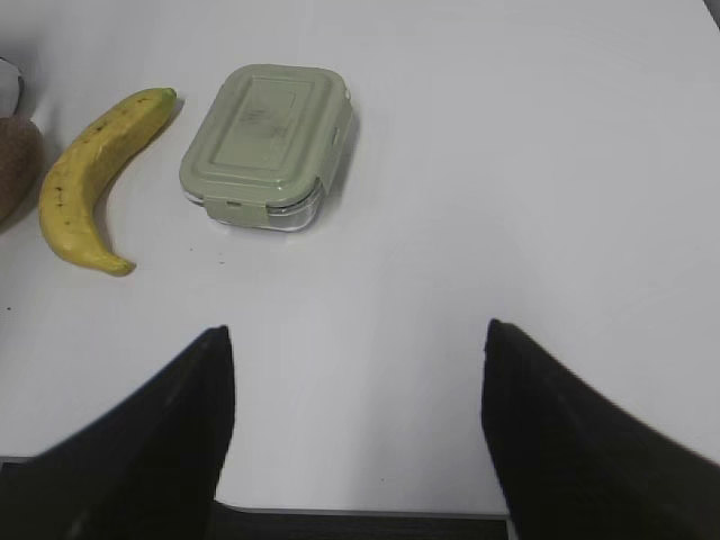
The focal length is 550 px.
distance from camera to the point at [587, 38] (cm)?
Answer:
53.6 centimetres
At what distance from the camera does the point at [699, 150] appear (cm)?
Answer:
44.6 centimetres
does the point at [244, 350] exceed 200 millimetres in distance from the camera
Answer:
Yes
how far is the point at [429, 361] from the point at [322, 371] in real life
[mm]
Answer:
70 millimetres
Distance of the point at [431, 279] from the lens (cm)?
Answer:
39.4 centimetres
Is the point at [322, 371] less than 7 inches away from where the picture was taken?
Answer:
No
